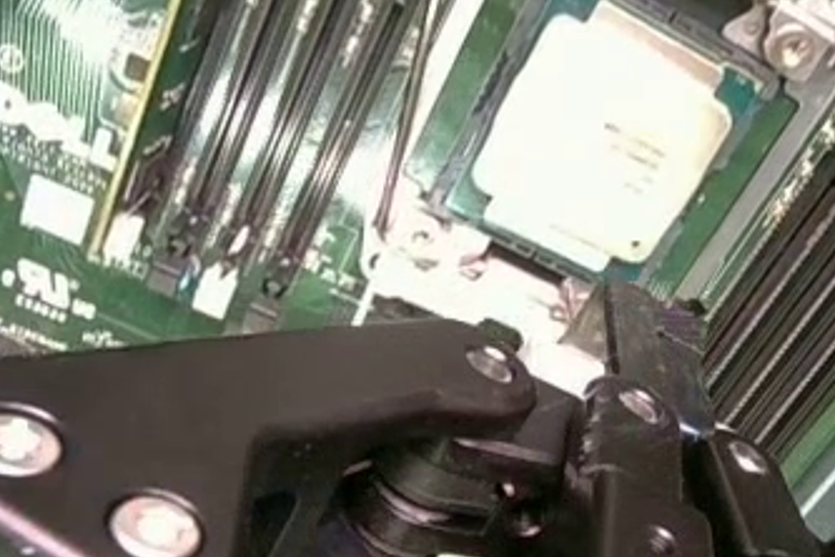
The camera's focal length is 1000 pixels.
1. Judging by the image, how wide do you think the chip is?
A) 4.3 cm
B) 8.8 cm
A
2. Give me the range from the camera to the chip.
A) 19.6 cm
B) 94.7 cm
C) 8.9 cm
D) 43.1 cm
A
